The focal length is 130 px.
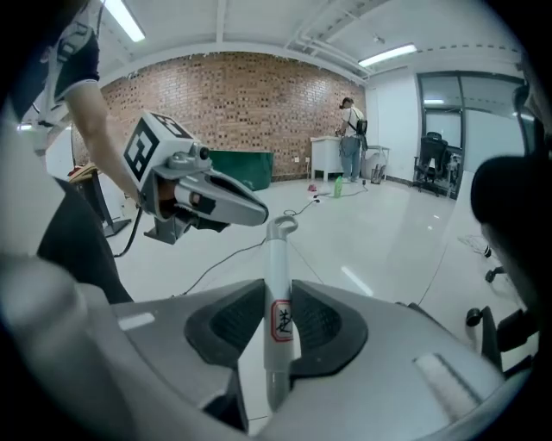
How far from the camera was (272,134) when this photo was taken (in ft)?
6.615

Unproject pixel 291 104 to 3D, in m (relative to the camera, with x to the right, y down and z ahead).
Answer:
(0.218, -2.011, 1.896)

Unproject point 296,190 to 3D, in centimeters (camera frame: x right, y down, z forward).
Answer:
(22.4, -34.5, 172.5)

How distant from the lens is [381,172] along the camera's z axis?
223.1 cm

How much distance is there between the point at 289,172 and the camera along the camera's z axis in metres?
2.417

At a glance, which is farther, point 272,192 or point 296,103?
point 296,103

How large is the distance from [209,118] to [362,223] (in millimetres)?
2390

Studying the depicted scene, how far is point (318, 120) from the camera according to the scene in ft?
7.168

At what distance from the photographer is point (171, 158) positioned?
12.5 cm

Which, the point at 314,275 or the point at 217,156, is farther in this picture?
the point at 217,156

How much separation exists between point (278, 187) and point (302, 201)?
76.4 cm

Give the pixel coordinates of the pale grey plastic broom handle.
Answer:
(277,251)

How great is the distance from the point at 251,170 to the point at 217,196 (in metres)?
1.631

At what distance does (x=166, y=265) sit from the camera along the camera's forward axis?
516 millimetres

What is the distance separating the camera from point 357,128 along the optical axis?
1.717m

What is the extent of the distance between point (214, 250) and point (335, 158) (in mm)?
2386

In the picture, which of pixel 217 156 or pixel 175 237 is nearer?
pixel 175 237

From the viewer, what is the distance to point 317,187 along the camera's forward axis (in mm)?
1856
